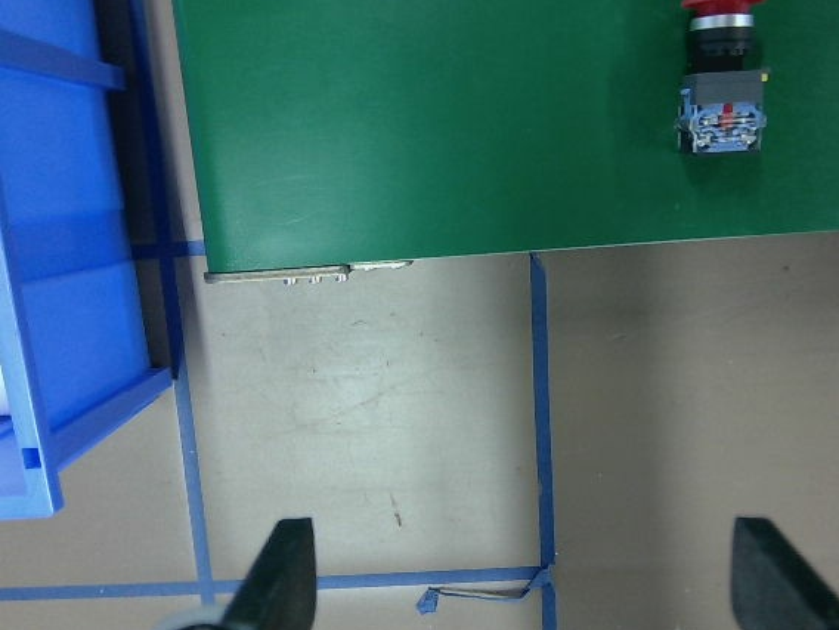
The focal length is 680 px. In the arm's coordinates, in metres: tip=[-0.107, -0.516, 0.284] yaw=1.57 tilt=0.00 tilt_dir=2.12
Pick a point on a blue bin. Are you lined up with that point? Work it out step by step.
Blue bin: pixel (77, 371)
Where the gripper would land: (498, 323)
Error right in the image ≈ -0.227 m
Error up in the image ≈ -0.007 m
Image right, in the arm's axes = (cos(yaw), sin(yaw)) = (cos(1.57), sin(1.57)) = (0.001, 1.000)
Image up, in the arm's axes = (-sin(yaw), cos(yaw)) = (-1.000, 0.001)
Move = error right × image right + error up × image up = -0.227 × (0.001, 1.000) + (-0.007) × (-1.000, 0.001) = (0.007, -0.227) m
Goal = tip + move = (-0.107, -0.516) + (0.007, -0.227) = (-0.100, -0.743) m
Distance to move = √(0.007² + (-0.227)²) = 0.227 m
Lined up (within 0.02 m)? 0.227 ≥ 0.02, so no
